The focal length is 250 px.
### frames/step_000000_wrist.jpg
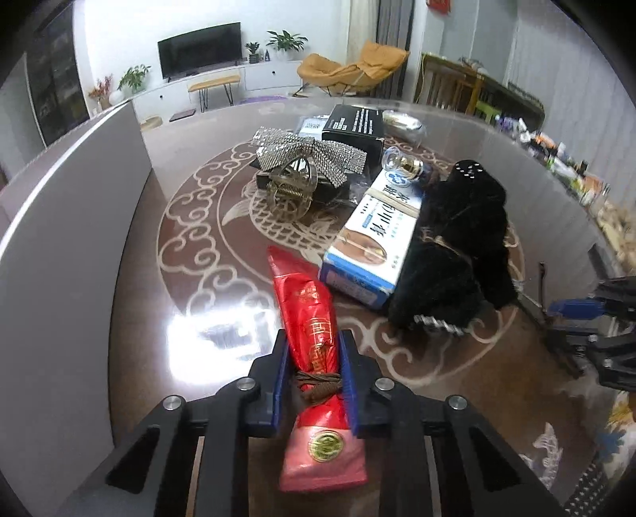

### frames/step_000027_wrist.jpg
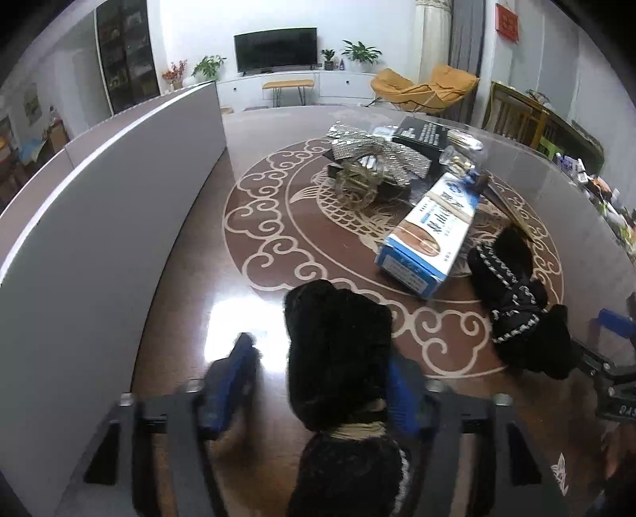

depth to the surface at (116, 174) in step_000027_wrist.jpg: 91 mm.
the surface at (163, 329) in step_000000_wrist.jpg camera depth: 122 mm.
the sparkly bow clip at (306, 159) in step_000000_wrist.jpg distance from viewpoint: 163 mm.
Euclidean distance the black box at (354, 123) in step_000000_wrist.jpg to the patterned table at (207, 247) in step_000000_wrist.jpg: 173 mm.
